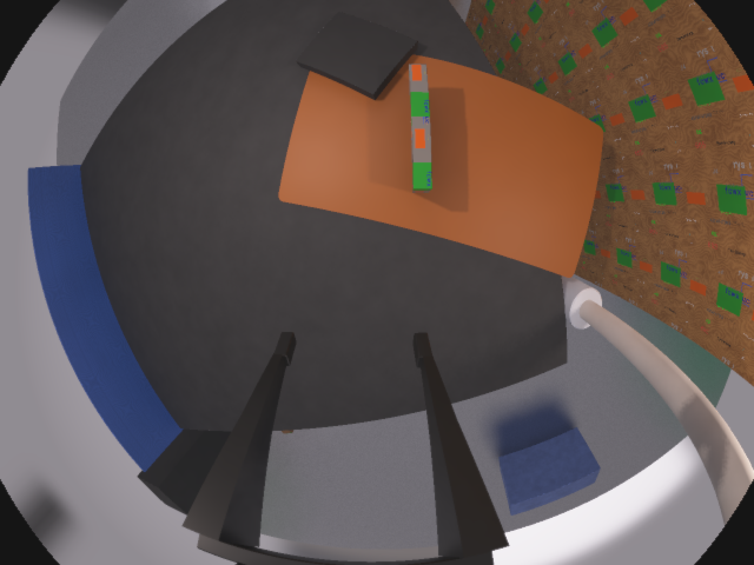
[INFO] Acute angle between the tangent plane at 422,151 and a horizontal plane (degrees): 0
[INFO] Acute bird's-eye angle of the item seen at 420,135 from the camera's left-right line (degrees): 89
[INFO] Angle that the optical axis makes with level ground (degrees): 73
